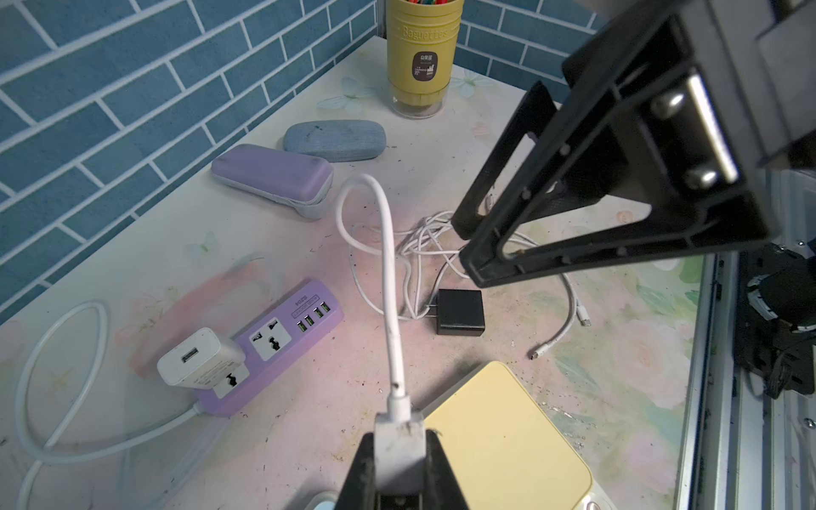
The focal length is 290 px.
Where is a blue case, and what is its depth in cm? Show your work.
Location: (335, 140)
Edges: (283, 141), (385, 141)
Apparent size = 385 − 283 = 102 px
Actual size ≈ 15.5 cm
Depth = focal length × actual size / apparent size = 290 × 15.5 / 102 = 44.1 cm
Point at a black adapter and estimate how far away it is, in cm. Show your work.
Location: (460, 310)
Edges: (436, 312), (483, 312)
Apparent size = 483 − 436 = 47 px
Actual size ≈ 5.2 cm
Depth = focal length × actual size / apparent size = 290 × 5.2 / 47 = 32.1 cm
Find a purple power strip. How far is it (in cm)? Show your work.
Location: (307, 315)
Edges: (247, 328), (284, 370)
Apparent size = √((284 − 247)² + (370 − 328)²) = 56 px
Actual size ≈ 5.8 cm
Depth = focal length × actual size / apparent size = 290 × 5.8 / 56 = 30.0 cm
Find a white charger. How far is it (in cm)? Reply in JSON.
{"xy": [196, 365], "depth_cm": 23.2}
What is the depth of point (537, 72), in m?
0.575
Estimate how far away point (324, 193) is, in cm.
39.5
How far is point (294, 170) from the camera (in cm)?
38.5
